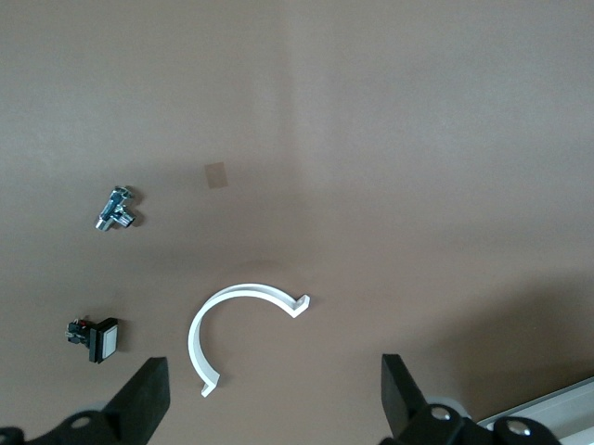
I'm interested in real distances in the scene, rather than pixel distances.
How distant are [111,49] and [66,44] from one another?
51 millimetres

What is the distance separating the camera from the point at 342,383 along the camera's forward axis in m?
0.496

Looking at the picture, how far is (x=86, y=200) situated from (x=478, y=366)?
1.824 ft

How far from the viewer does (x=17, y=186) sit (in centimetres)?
44.2

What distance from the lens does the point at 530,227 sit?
0.439m

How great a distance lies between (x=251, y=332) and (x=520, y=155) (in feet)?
1.309

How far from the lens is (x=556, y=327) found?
0.469 metres

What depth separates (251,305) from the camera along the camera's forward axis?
472 mm

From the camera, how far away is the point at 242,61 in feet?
1.320

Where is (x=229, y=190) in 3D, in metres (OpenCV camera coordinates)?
(-0.085, -0.044, 0.437)

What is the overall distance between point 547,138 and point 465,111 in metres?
0.102

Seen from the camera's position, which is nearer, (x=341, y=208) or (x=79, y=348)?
(x=341, y=208)

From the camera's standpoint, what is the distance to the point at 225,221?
446 millimetres

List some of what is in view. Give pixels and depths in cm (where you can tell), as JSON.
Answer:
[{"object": "small switch", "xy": [94, 339], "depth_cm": 45.4}, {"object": "ring", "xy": [214, 300]}, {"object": "metal fitting", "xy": [116, 209], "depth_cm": 43.0}]

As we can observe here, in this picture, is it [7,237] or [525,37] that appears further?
[7,237]

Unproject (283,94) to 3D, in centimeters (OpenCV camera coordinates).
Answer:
(-1.9, -15.1, 40.9)

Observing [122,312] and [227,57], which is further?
[122,312]

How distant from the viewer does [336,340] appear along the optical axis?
1.578 ft
